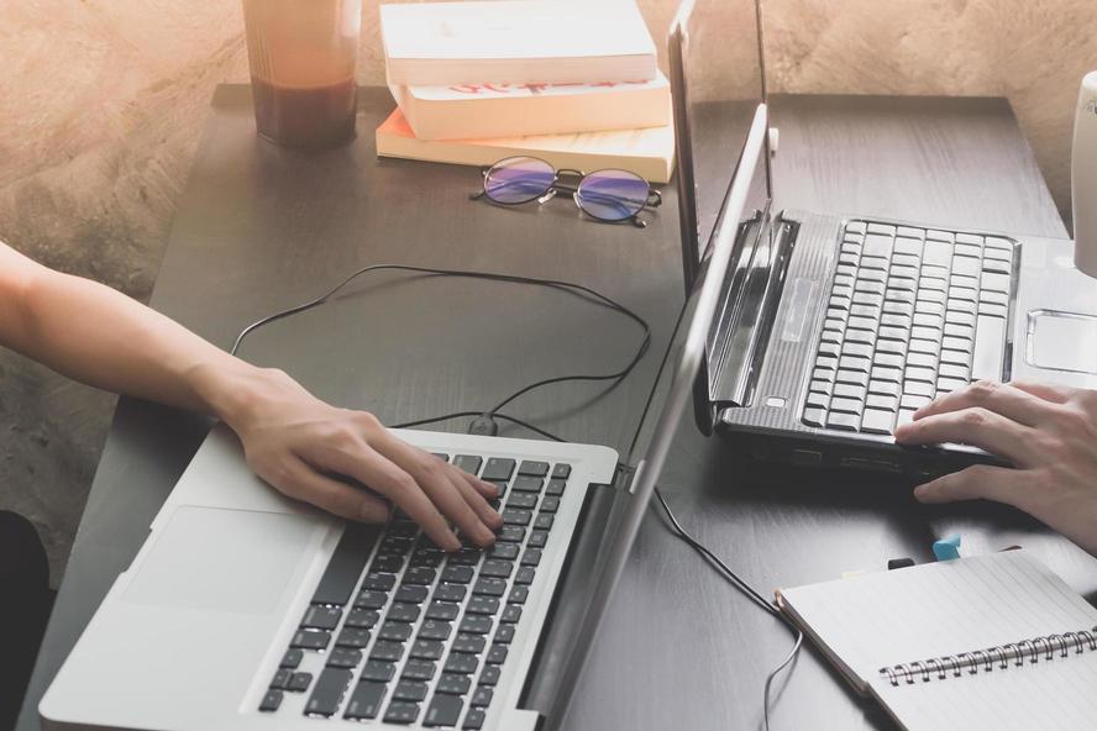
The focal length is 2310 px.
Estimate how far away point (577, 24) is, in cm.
165.2
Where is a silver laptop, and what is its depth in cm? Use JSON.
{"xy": [378, 599], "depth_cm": 111.4}
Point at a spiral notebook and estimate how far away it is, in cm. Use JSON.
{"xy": [1003, 673], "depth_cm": 109.6}
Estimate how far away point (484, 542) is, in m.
1.157
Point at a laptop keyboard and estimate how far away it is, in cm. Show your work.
Pixel: (423, 614)
Opposite edges: (262, 711), (567, 479)
Span in the image = √((567 − 262)² + (711 − 479)²) = 383 px
Real span ≈ 18.2 cm
Distance = focal length × real span / span in the image = 2310 × 18.2 / 383 = 109.8 cm
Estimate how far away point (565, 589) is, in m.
1.134
